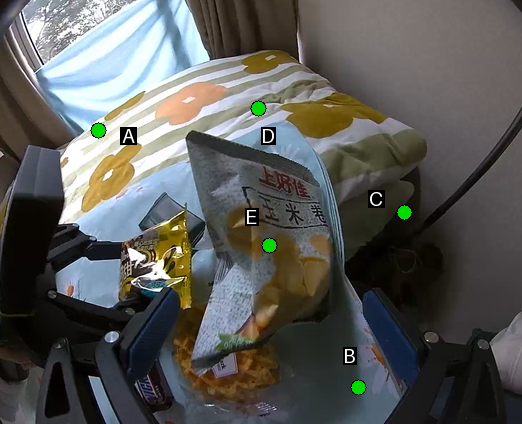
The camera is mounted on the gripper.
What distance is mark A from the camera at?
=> 82.4 cm.
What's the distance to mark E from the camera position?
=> 9.8 cm.
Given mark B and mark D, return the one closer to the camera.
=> Mark B.
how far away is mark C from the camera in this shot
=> 58.5 cm.
